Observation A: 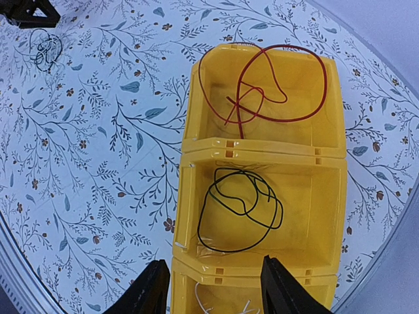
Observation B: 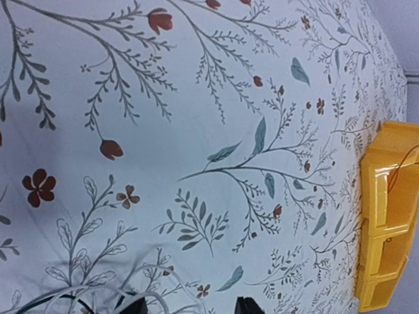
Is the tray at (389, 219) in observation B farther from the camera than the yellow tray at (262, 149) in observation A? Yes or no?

yes

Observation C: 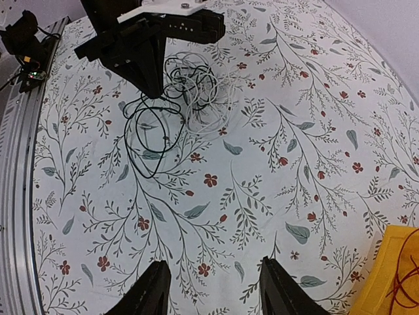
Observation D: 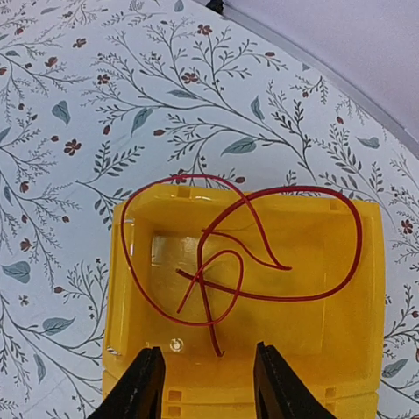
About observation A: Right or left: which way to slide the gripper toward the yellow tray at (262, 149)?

right

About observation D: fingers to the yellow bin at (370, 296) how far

around 115 millimeters

